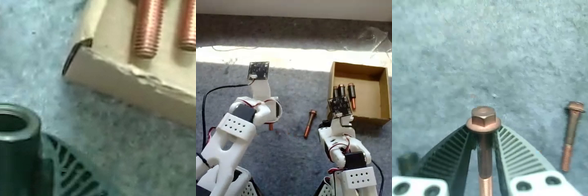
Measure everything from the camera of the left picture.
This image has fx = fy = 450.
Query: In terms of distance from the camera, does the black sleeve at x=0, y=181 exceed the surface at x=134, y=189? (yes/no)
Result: no
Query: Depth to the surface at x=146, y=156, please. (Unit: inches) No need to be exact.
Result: 7 inches
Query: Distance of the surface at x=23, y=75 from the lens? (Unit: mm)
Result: 173 millimetres
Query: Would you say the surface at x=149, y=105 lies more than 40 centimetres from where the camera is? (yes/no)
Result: no
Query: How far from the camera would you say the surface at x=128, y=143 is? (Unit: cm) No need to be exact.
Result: 18 centimetres
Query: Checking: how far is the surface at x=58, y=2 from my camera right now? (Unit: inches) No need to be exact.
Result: 7 inches
